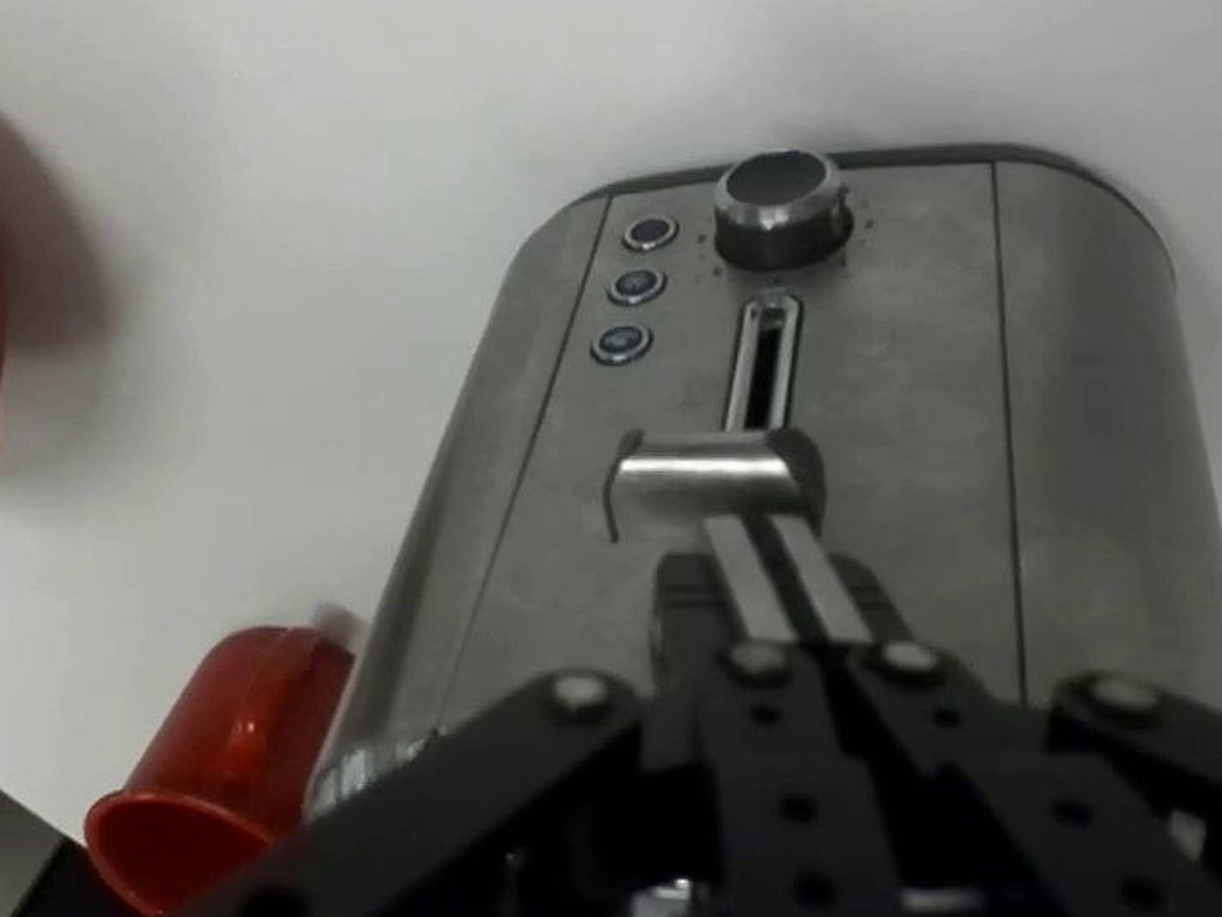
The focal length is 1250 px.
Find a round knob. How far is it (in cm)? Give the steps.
Position in the image: (782, 197)
Opposite edges: (716, 217), (845, 203)
Apparent size = √((845 − 716)² + (217 − 203)²) = 130 px
Actual size ≈ 2.5 cm
Depth = focal length × actual size ÷ apparent size = 1250 × 2.5 ÷ 130 = 24.0 cm
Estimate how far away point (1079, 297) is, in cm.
23.4
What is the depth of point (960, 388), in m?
0.217
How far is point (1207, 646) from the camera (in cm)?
18.7
